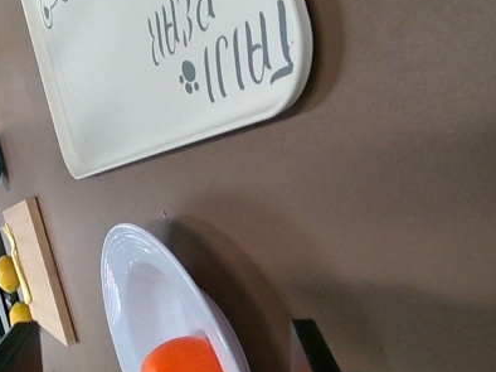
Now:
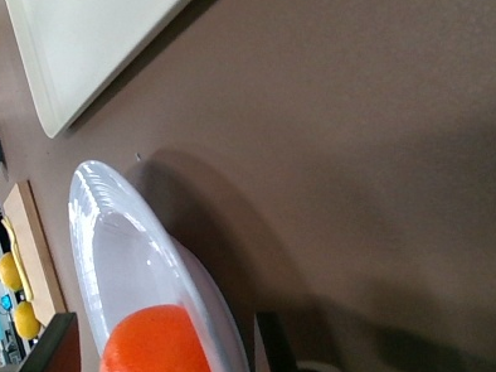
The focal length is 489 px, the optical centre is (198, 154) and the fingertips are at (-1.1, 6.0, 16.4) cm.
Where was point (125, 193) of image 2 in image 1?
[157, 251]
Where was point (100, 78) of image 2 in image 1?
[134, 152]
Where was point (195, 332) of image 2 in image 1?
[216, 362]
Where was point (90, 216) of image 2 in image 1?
[123, 262]
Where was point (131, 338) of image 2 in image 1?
[166, 364]
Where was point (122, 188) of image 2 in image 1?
[155, 247]
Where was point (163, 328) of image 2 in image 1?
[191, 356]
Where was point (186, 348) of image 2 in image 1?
[210, 371]
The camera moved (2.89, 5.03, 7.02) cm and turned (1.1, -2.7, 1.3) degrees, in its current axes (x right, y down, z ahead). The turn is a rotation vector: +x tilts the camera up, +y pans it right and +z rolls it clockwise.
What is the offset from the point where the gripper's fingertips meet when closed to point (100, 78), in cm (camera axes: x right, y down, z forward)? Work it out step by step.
In image 1: (134, 152)
Lens distortion: small
Corrected for the turn = (134, 152) rotated by (-1.1, 2.7, -1.3) degrees = (157, 163)
Parallax in y = 163 - 78 = 85 px
Pixels from centre = 163 - 154 = 9 px
Depth = (focal length * move down - pixels from centre * move ahead) / parallax = (489 * 5.03 - 9 * 7.02) / 85 = (2459.67 - 63.18) / 85 = 2396.49 / 85 = 28.2 cm
Right of the camera = (x - centre x) * depth / focal length = (100 - 198) * 28.2 / 489 = -5.7 cm
Down from the camera = (y - centre y) * depth / focal length = (78 - 154) * 28.2 / 489 = -4.4 cm
From the fingertips = (right, down, depth) - fingertips = (-5.7, -4.4, 28.2) - (-1.1, 6.0, 16.4) = (-4.6, -10.4, 11.8) cm
Between the fingers? no
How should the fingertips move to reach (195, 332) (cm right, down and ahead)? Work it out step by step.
In image 1: (216, 362)
Lens distortion: small
Corrected for the turn = (216, 362) rotated by (-1.1, 2.7, -1.3) degrees = (244, 373)
Parallax in x = 244 - 195 = 49 px
Pixels from centre = 244 - 198 = 46 px
Depth = (focal length * move right - pixels from centre * move ahead) / parallax = (489 * 2.89 - 46 * 7.02) / 49 = (1413.21 - 322.92) / 49 = 1090.29 / 49 = 22.3 cm
Right of the camera = (x - centre x) * depth / focal length = (195 - 198) * 22.3 / 489 = -0.1 cm
Down from the camera = (y - centre y) * depth / focal length = (332 - 154) * 22.3 / 489 = 8.1 cm
From the fingertips = (right, down, depth) - fingertips = (-0.1, 8.1, 22.3) - (-1.1, 6.0, 16.4) = (1.0, 2.1, 5.9) cm
Between the fingers? no
